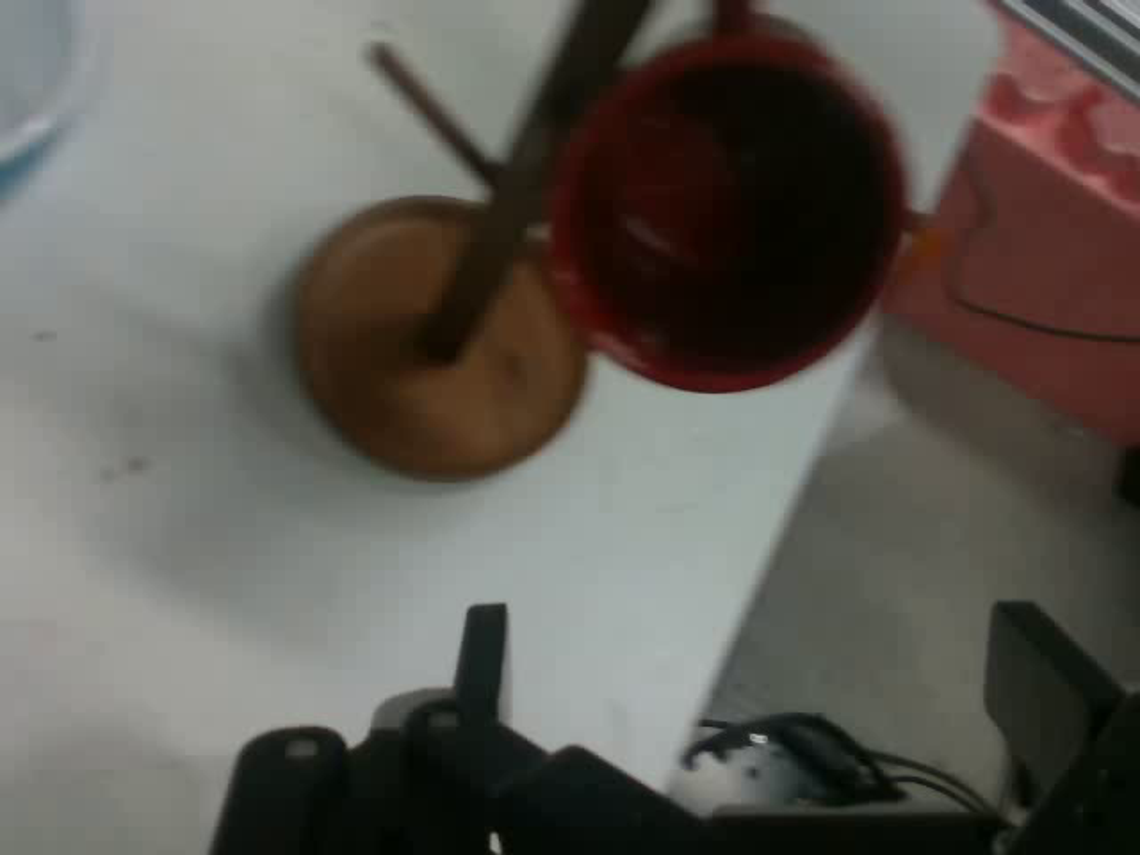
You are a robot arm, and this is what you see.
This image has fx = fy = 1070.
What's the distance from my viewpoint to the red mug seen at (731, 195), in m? Around 0.355 m.
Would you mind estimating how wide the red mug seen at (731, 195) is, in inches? 3.9 in or so.
